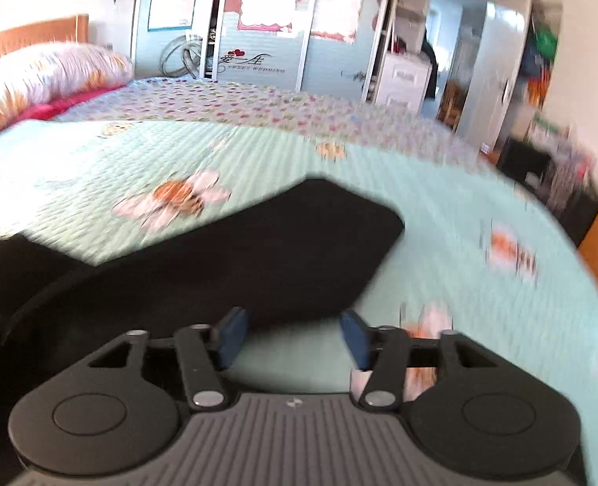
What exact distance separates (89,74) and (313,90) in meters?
1.615

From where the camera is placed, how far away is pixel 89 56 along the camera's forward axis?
34.19 inches

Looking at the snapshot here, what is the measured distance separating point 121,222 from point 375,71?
85.80 inches

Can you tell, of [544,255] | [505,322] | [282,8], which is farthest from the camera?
[282,8]

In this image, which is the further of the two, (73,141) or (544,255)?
(73,141)

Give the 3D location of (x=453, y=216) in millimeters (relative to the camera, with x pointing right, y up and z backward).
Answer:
(286, 50, -488)

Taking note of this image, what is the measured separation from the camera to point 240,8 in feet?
5.412

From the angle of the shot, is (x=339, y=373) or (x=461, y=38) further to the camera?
(x=461, y=38)

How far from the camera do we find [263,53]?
188.0 cm

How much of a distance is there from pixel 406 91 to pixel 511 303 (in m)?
2.115

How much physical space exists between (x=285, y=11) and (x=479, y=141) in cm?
208.0

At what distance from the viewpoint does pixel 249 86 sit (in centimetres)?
134.5

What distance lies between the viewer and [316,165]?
1.914ft

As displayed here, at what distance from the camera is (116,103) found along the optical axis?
1017mm

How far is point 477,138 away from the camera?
2.359 metres

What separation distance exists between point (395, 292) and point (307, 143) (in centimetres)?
48.8

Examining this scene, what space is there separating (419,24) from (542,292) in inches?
101.82

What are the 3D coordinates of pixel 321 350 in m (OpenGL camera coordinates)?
(0.021, -0.096, -0.252)

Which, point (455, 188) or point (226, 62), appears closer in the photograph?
point (455, 188)

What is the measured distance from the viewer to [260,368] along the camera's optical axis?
0.228 metres

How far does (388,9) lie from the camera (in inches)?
62.44

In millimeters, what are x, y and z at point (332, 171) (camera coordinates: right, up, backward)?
(67, 141, -569)

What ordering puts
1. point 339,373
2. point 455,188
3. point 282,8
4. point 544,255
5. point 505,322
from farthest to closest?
point 282,8
point 455,188
point 544,255
point 505,322
point 339,373
